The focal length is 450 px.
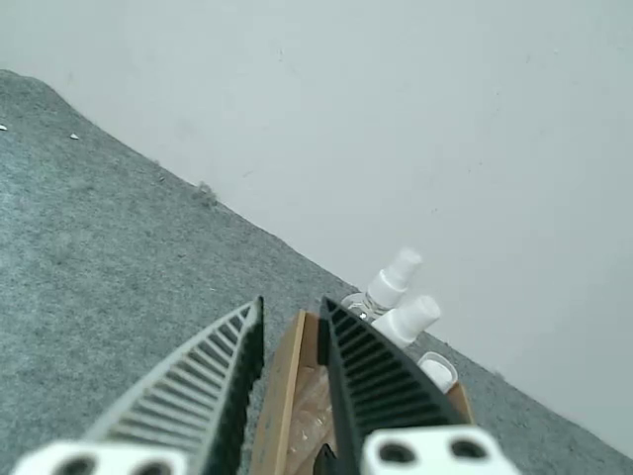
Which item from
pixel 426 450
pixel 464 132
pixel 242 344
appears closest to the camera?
pixel 426 450

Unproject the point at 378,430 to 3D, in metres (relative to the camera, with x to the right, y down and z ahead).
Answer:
(0.014, 0.038, 0.088)

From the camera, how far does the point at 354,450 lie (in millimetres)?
85

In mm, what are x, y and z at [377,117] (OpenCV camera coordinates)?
(70, -120, 458)

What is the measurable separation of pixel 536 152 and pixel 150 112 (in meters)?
0.406

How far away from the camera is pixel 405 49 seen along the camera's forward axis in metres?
0.423

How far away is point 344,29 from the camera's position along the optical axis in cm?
42.8

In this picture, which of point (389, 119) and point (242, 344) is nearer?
point (242, 344)

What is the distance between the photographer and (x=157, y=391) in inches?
3.63

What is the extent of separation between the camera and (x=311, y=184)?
51.1 centimetres

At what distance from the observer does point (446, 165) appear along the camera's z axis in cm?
46.0

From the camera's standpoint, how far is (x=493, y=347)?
0.517 m

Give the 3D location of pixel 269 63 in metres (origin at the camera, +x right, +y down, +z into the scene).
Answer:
(-0.040, -0.177, 0.463)

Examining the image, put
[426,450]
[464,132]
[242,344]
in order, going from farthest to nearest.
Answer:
1. [464,132]
2. [242,344]
3. [426,450]

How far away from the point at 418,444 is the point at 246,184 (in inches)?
18.63

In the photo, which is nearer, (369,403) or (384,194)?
(369,403)

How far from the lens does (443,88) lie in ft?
1.407

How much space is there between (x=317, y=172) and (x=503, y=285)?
0.238m

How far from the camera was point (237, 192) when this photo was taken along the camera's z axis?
538mm

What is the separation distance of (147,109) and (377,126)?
0.256 m

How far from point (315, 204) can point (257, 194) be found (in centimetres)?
7.0

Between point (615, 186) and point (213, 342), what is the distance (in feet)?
1.451

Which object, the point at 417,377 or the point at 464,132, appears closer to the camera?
the point at 417,377
